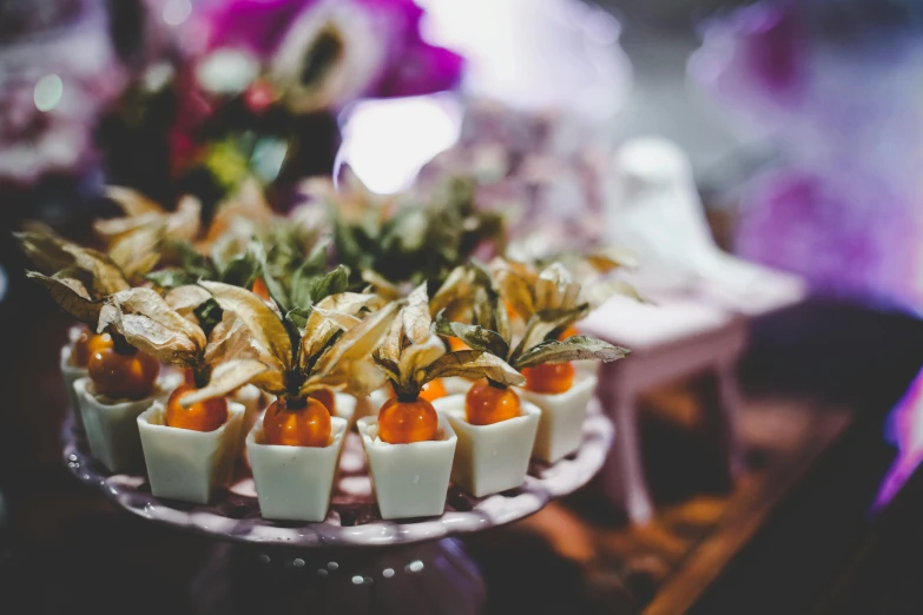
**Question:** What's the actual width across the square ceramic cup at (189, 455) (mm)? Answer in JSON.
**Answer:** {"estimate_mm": 31}

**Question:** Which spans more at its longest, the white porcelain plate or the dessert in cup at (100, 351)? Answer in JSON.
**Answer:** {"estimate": "white porcelain plate"}

